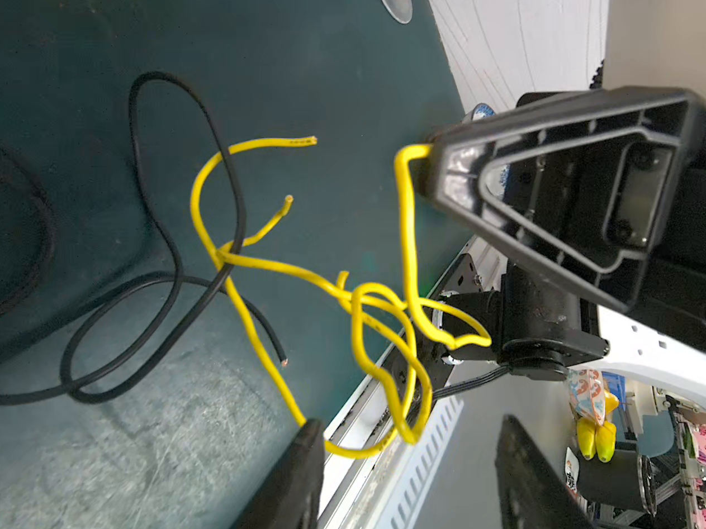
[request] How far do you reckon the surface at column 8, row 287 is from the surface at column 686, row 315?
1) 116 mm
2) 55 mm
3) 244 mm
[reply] 3) 244 mm
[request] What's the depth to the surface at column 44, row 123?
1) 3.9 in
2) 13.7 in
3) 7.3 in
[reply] 3) 7.3 in
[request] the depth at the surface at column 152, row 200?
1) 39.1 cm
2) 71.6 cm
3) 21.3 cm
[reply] 3) 21.3 cm
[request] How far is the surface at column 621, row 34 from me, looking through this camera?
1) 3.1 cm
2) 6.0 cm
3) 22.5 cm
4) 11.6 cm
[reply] 4) 11.6 cm
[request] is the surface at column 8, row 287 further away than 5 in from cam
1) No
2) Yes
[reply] 2) Yes
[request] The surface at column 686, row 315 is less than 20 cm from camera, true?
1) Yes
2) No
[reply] 1) Yes
